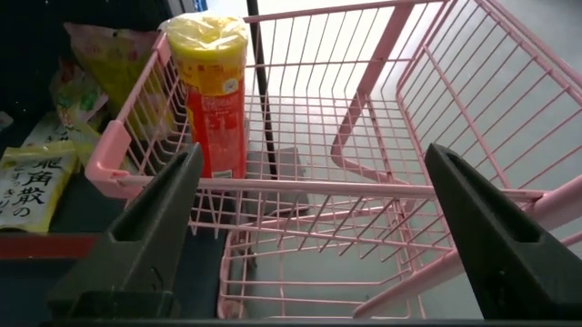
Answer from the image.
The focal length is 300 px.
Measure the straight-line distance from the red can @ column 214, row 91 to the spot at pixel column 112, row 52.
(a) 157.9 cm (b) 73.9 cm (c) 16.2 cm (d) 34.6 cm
d
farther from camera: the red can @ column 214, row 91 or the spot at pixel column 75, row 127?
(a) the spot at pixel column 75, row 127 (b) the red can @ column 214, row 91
a
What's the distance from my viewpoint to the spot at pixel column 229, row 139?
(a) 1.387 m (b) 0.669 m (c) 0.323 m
c
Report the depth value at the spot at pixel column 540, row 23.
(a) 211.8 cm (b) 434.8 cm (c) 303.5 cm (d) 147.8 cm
a
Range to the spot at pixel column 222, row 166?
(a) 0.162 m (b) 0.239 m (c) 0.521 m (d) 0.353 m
d
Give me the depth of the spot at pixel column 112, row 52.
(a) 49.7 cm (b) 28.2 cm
a
